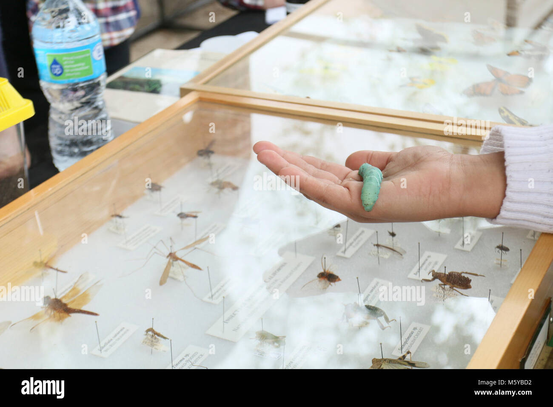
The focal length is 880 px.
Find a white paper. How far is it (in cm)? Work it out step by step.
Position in the image: (114, 339)
Edges: (96, 355), (132, 324)
Span in pixels = sqrt((132 - 96)^2 + (355 - 324)^2) = 48 px
Real span: about 3.2 cm
Distance = focal length * real span / span in pixels = 880 * 3.2 / 48 = 58.7 cm
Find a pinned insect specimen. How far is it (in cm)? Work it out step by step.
Position in the image: (63, 305)
Edges: (12, 328), (101, 285)
Span in pixels = sqrt((101 - 12)^2 + (328 - 285)^2) = 99 px
Real span: about 6.9 cm
Distance = focal length * real span / span in pixels = 880 * 6.9 / 99 = 61.3 cm
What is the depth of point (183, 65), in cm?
104.8
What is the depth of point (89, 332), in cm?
60.0
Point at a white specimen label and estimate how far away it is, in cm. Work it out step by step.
Position in the image: (260, 298)
Edges: (218, 336), (309, 256)
Span in pixels = sqrt((309 - 218)^2 + (336 - 256)^2) = 121 px
Real span: about 8.6 cm
Distance = focal length * real span / span in pixels = 880 * 8.6 / 121 = 62.5 cm
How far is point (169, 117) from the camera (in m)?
0.815
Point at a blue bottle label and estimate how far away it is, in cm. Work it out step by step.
Position in the image: (71, 63)
Edges: (38, 66), (105, 60)
Span in pixels = sqrt((105 - 38)^2 + (66 - 60)^2) = 67 px
Real span: about 6.3 cm
Distance = focal length * real span / span in pixels = 880 * 6.3 / 67 = 82.7 cm
